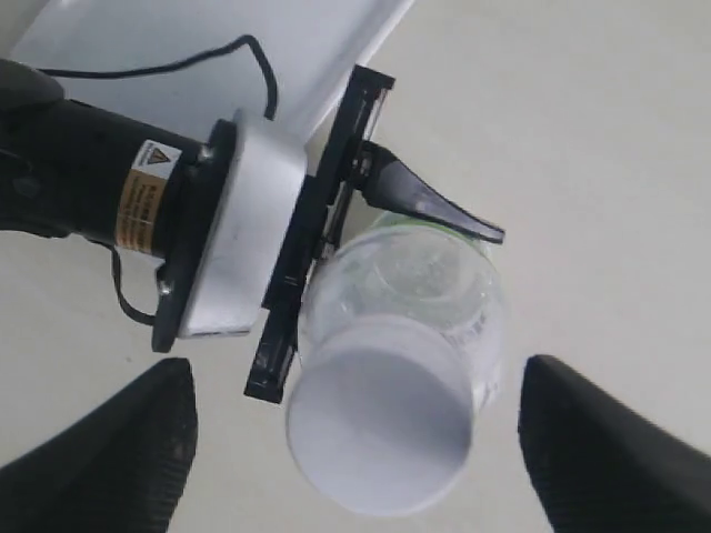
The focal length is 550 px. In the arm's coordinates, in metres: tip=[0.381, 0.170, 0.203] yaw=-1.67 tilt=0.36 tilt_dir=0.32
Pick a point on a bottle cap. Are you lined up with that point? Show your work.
Bottle cap: pixel (379, 428)
Going straight down, the gripper lands at: (361, 398)
Error right in the image ≈ 0.004 m
Error up in the image ≈ -0.003 m
Image right, in the arm's axes = (cos(yaw), sin(yaw)) = (cos(-1.67), sin(-1.67)) = (-0.099, -0.995)
Image up, in the arm's axes = (-sin(yaw), cos(yaw)) = (0.995, -0.099)
Move = error right × image right + error up × image up = 0.004 × (-0.099, -0.995) + (-0.003) × (0.995, -0.099) = (-0.003, -0.004) m
Target = tip + move = (0.381, 0.170) + (-0.003, -0.004) = (0.378, 0.166) m
Length of the move = √((-0.003)² + (-0.004)²) = 0.005 m
Lined up (within 0.02 m)? 0.005 < 0.02, so yes
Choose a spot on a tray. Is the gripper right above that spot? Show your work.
Tray: pixel (222, 32)
Going straight down, the gripper lands at: (361, 398)
Error right in the image ≈ -0.124 m
Error up in the image ≈ 0.164 m
Image right, in the arm's axes = (cos(yaw), sin(yaw)) = (cos(-1.67), sin(-1.67)) = (-0.099, -0.995)
Image up, in the arm's axes = (-sin(yaw), cos(yaw)) = (0.995, -0.099)
Move = error right × image right + error up × image up = -0.124 × (-0.099, -0.995) + 0.164 × (0.995, -0.099) = (0.175, 0.107) m
Target = tip + move = (0.381, 0.170) + (0.175, 0.107) = (0.556, 0.277) m
Length of the move = √(0.175² + 0.107²) = 0.205 m
Lined up (within 0.02 m)? 0.205 ≥ 0.02, so no
